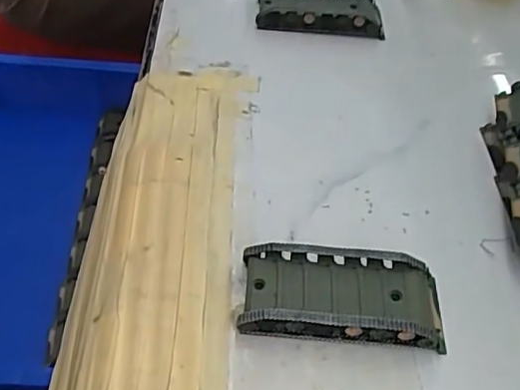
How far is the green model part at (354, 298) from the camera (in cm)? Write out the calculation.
Endpoints: (245, 284), (438, 304)
True size ≈ 9.4 cm
Size in the image = sqrt((438 - 245)^2 + (304 - 284)^2) = 194 px
Focal length ≈ 580 px
Depth = focal length * true size / size in the image = 580 * 9.4 / 194 = 28.1 cm
